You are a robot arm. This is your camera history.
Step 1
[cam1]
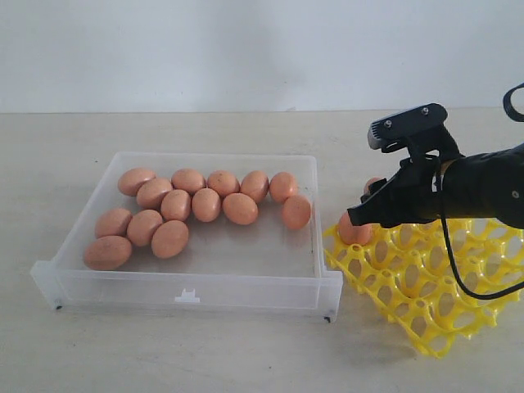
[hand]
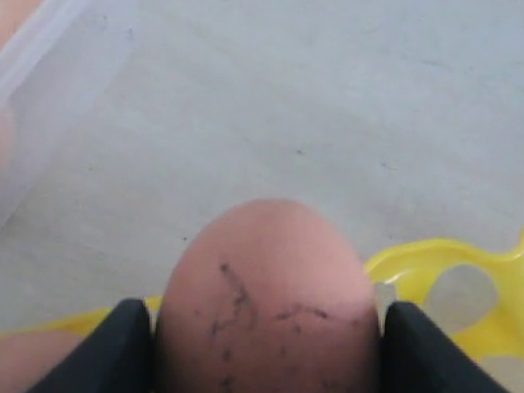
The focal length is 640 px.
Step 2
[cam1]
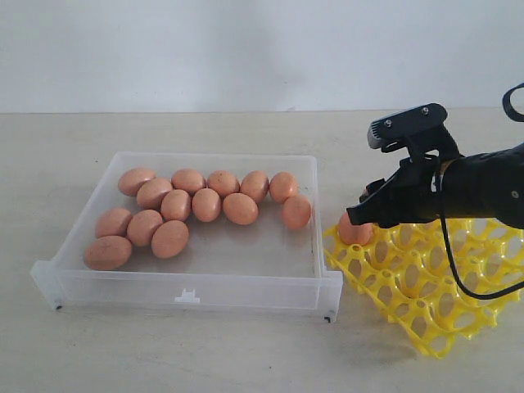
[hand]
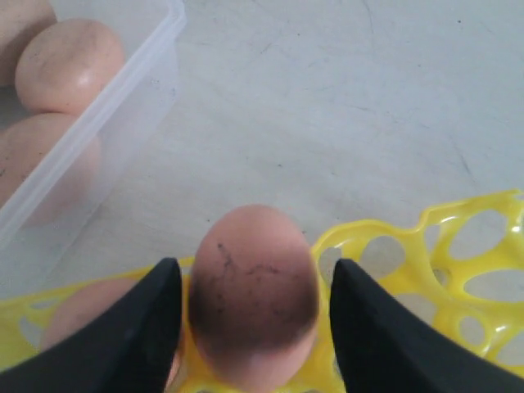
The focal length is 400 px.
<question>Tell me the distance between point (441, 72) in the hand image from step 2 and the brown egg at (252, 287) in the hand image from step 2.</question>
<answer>Roughly 21 cm.</answer>
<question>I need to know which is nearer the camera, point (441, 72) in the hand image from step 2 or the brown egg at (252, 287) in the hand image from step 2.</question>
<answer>The brown egg at (252, 287) in the hand image from step 2, I think.</answer>
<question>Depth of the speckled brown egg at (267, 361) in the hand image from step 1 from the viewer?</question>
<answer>About 10 cm from the camera.</answer>
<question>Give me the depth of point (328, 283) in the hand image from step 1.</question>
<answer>The depth is 11 cm.</answer>
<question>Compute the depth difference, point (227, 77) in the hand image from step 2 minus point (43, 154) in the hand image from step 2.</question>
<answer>About 8 cm further away.</answer>
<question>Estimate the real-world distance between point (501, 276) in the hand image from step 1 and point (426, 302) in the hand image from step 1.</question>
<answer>The distance is about 3 cm.</answer>
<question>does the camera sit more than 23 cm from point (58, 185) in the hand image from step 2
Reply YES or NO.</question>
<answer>NO</answer>
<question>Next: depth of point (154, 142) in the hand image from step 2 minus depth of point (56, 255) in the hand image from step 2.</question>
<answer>Just about 3 cm.</answer>
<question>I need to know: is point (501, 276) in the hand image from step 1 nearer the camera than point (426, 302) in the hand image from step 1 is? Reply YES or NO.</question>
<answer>YES</answer>
